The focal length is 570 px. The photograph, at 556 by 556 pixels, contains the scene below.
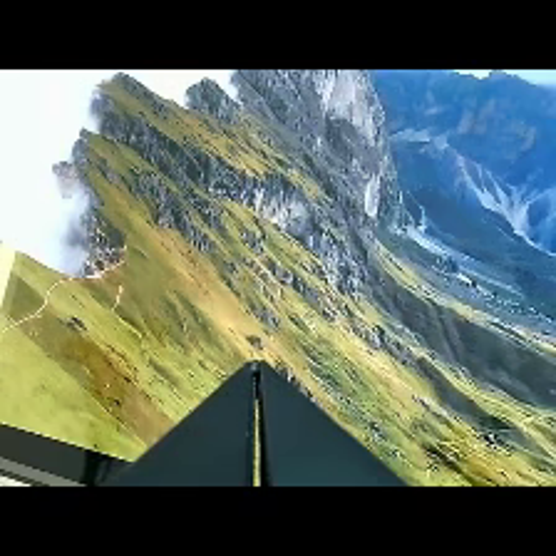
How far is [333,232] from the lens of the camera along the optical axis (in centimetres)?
59.8

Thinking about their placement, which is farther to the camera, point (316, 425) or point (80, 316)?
point (80, 316)

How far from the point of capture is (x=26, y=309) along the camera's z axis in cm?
69.2

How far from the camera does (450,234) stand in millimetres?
552

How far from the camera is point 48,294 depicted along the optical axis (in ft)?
2.244

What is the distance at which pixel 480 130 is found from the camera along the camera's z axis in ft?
1.830

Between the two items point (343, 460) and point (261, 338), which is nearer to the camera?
point (343, 460)

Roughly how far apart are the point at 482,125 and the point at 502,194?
7.5cm

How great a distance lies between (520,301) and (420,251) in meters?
0.101

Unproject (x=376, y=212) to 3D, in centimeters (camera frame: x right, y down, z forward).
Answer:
(13.8, -10.0, 58.7)

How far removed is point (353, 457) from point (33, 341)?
24.98 inches

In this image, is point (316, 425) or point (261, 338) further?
point (261, 338)

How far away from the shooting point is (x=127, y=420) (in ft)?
2.050

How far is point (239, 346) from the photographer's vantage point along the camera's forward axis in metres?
0.594

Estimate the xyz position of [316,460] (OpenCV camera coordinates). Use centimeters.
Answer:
(1.4, 2.8, 10.6)

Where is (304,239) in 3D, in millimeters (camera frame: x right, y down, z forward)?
(66, -73, 603)

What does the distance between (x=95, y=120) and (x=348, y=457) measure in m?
0.686

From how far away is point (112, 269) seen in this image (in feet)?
2.173

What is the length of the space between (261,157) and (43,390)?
0.370 meters

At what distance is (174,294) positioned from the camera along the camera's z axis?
0.632m

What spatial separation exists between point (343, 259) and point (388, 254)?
45 millimetres
